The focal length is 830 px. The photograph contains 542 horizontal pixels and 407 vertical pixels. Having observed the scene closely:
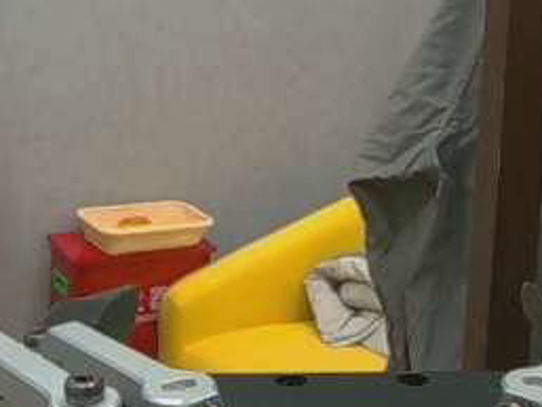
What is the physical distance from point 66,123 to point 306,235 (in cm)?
63.5

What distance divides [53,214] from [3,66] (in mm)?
374

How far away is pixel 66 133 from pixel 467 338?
1.527 metres

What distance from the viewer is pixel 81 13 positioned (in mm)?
1947

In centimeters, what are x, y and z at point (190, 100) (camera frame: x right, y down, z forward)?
(-20.7, -26.9, 214.0)

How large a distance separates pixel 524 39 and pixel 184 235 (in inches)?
58.50

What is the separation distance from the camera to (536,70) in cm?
57.5

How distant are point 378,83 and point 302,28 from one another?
0.301 meters

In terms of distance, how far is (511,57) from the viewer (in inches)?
22.60

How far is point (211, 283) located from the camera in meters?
1.955

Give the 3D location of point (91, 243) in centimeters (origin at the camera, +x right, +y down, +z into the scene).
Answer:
(-41.4, 8.8, 196.1)

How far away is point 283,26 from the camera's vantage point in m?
2.230

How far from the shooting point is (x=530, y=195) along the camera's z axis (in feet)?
1.923

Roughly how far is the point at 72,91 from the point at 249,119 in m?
0.492

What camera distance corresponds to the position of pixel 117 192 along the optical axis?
6.864 ft

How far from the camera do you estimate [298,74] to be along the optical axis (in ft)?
7.499

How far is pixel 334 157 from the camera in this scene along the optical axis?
2.403 meters

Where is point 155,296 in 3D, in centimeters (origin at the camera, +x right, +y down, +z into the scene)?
(-26.4, 20.7, 194.5)
